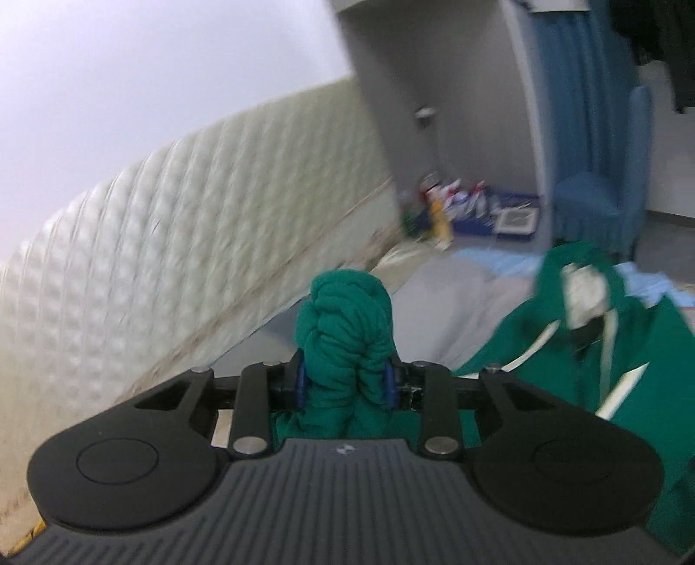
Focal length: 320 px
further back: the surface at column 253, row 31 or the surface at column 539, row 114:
surface at column 539, row 114
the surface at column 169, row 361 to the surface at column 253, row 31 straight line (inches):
34
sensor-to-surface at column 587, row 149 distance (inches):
57
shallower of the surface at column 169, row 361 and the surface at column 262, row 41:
surface at column 169, row 361
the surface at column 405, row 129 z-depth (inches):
43
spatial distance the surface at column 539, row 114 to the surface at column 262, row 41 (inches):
40
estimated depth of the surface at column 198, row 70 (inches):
24
